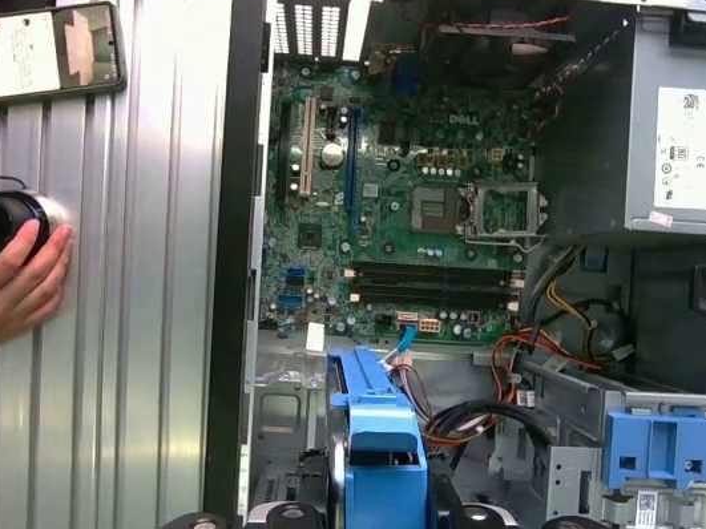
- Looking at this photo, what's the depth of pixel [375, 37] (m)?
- Its depth is about 0.426 m.
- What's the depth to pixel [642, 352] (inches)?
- Roughly 18.6 in.
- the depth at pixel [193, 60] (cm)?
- It's about 48.6 cm away.
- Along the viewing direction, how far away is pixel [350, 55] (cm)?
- Approximately 46.5 cm.
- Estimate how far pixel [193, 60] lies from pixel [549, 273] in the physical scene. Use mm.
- Approximately 379 mm.
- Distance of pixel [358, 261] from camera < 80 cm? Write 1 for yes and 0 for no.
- 1
